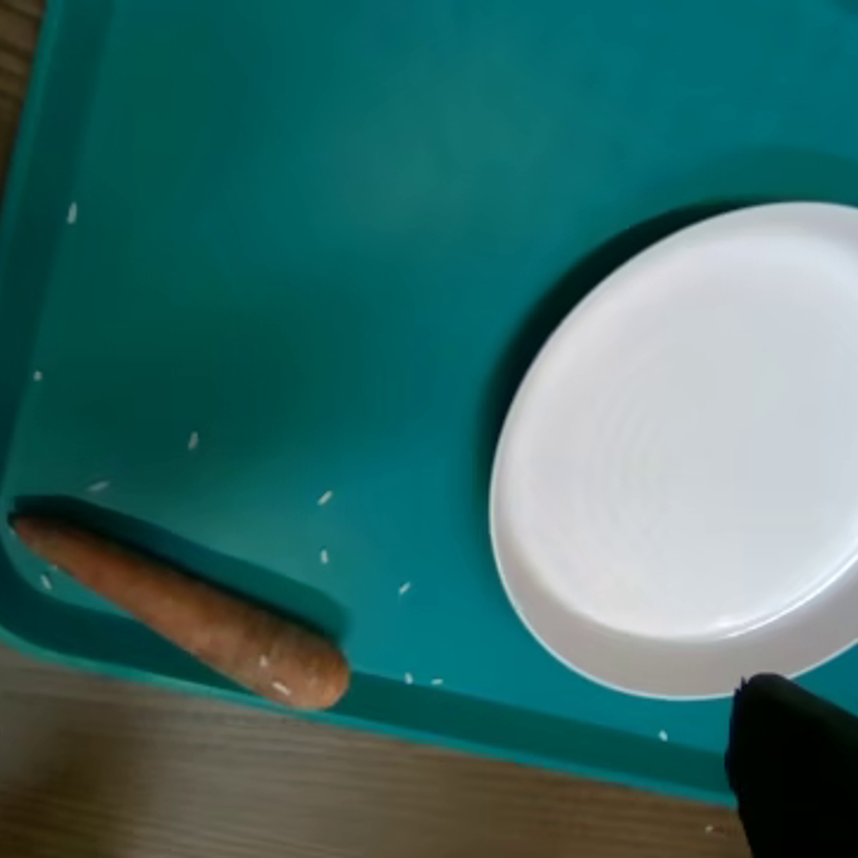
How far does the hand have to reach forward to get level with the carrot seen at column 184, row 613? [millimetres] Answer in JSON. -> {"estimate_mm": 139}
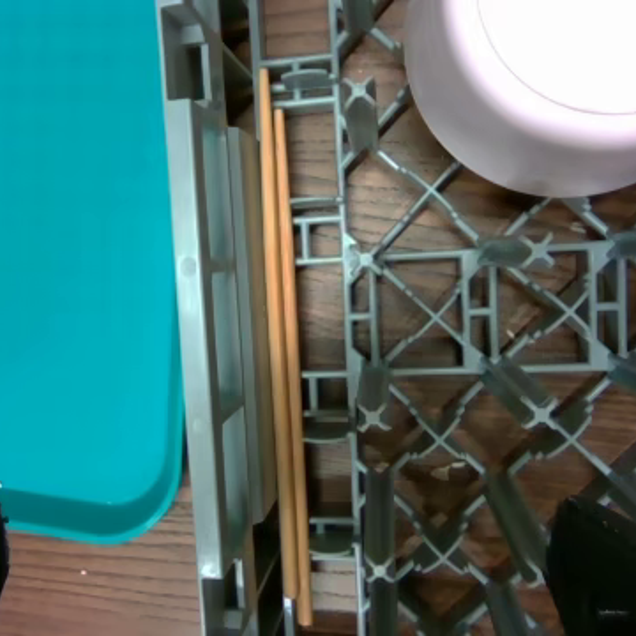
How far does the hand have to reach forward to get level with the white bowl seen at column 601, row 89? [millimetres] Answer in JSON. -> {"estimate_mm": 102}
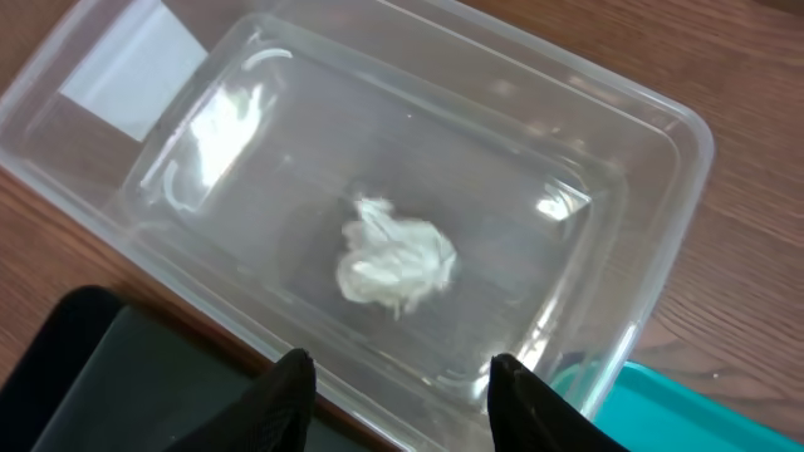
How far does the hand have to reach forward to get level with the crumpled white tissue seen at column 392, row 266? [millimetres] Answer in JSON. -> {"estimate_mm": 146}
